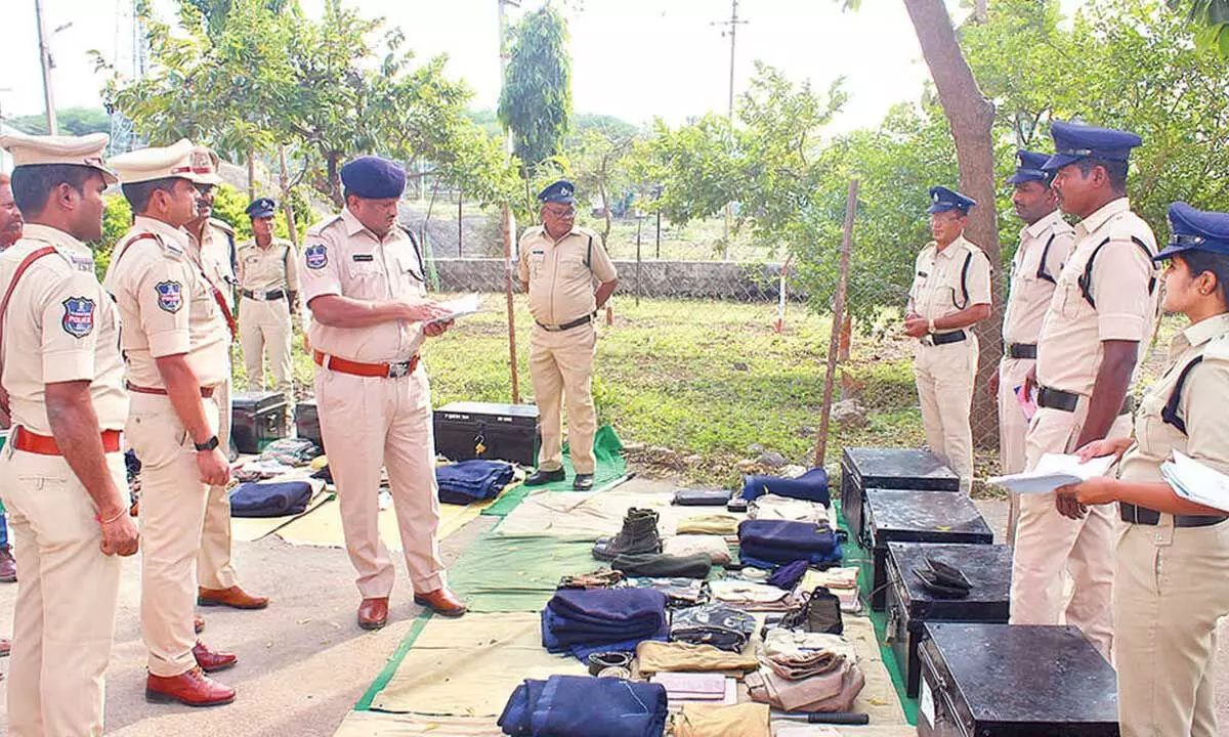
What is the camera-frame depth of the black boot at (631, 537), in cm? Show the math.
Opposite edges: (592, 548), (662, 548)
Actual size across the view ≈ 38.4 cm
Size in pixels = 662 - 592 = 70 px
Focal length ≈ 940 px
Depth = focal length * actual size / size in pixels = 940 * 38.4 / 70 = 515.7 cm
